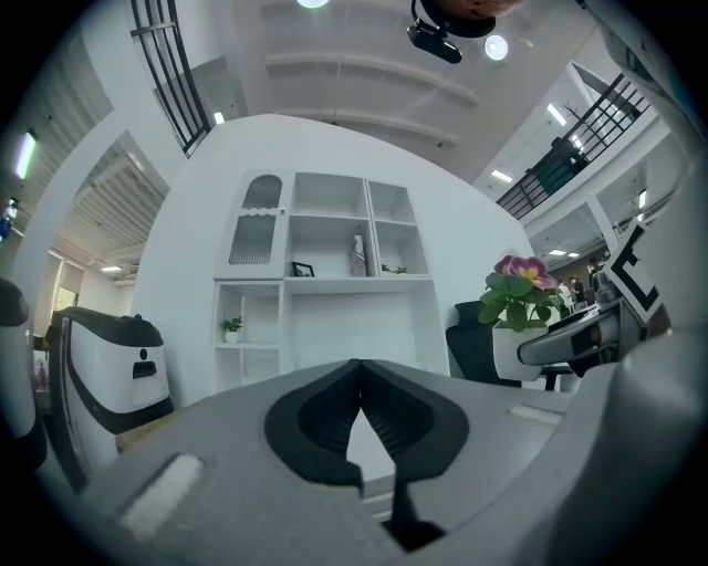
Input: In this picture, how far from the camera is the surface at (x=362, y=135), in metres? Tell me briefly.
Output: Depth: 1.53 meters.
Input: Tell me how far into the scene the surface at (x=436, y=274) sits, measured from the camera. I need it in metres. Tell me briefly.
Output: The surface at (x=436, y=274) sits about 1.06 meters away.
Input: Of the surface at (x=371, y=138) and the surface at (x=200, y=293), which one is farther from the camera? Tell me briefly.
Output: It's the surface at (x=371, y=138).
